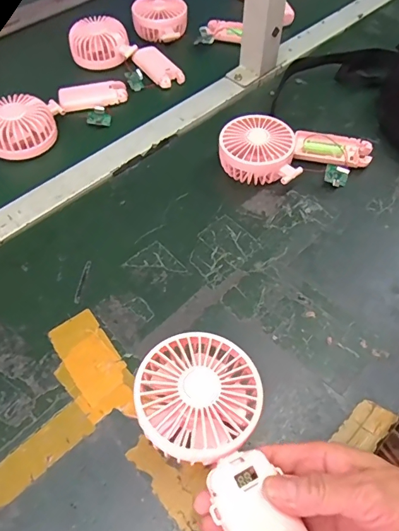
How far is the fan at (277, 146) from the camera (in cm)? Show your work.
Edge pixels: (218, 149), (372, 149)
Actual span: about 18.6 cm
Span in pixels = 372 - 218 = 154 px
Focal length: about 420 px
Distance from the camera = focal length * actual span / span in pixels = 420 * 18.6 / 154 = 50.7 cm
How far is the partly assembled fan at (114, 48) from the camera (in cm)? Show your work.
Edge pixels: (69, 46), (185, 76)
Actual span: about 17.3 cm
Span in pixels = sqrt((185 - 69)^2 + (76 - 46)^2) = 120 px
Distance from the camera = focal length * actual span / span in pixels = 420 * 17.3 / 120 = 60.5 cm
